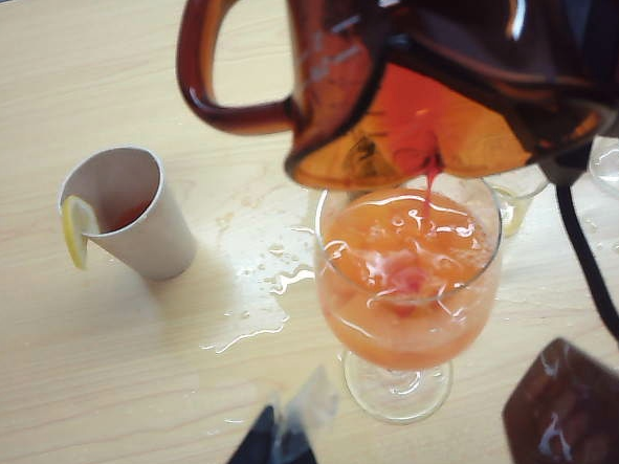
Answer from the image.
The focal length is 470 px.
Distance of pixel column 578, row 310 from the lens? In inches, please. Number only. 13.3
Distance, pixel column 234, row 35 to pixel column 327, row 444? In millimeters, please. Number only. 448
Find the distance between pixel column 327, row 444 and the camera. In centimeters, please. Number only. 31.7
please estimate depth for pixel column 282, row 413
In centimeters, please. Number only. 33.1
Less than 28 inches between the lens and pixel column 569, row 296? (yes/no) Yes.
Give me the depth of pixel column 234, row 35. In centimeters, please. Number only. 55.3
